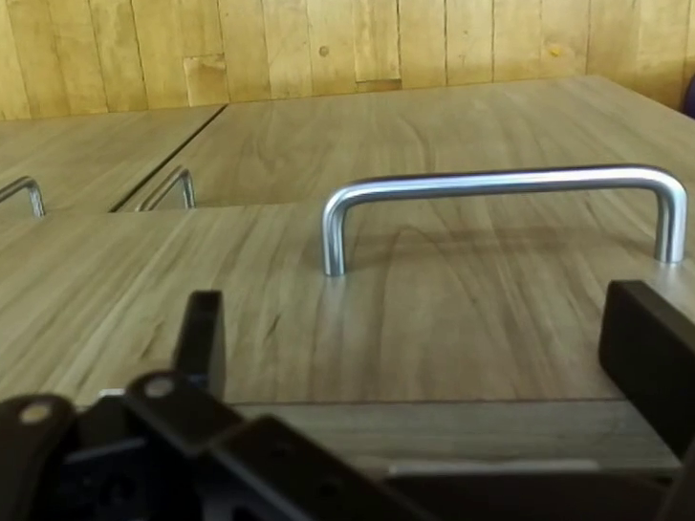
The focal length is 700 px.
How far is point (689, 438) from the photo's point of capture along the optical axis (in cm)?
13.6

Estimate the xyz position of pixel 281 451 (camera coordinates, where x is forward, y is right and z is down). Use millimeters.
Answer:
(93, -9, 25)

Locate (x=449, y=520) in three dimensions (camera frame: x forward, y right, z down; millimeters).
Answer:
(91, 13, 33)

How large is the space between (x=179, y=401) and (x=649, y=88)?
96.3cm

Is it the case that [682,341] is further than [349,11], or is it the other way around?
[349,11]

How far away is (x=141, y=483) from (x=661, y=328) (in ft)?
0.332

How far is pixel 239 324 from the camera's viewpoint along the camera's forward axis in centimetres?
25.6

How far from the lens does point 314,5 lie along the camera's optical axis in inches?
36.78

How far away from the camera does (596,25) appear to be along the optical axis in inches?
36.40

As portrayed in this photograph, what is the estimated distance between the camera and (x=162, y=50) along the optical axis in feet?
3.154

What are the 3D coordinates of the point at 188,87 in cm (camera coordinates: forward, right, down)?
(97.9, -22.7, -24.8)

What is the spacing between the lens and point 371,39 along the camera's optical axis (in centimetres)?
94.6

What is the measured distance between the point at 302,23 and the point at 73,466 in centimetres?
90.8

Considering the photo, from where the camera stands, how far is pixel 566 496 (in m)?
0.097

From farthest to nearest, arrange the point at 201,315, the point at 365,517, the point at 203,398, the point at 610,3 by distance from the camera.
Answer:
1. the point at 610,3
2. the point at 201,315
3. the point at 203,398
4. the point at 365,517

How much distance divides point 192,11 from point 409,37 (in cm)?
29.8

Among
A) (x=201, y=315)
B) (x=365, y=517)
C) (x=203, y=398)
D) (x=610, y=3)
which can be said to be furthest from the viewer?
(x=610, y=3)

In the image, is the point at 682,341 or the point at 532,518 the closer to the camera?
the point at 532,518

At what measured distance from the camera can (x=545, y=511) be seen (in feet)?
0.307

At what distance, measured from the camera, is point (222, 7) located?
3.082 feet

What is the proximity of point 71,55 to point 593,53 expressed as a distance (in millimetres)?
712

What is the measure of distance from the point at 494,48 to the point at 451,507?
3.025ft

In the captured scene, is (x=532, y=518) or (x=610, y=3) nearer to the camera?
(x=532, y=518)
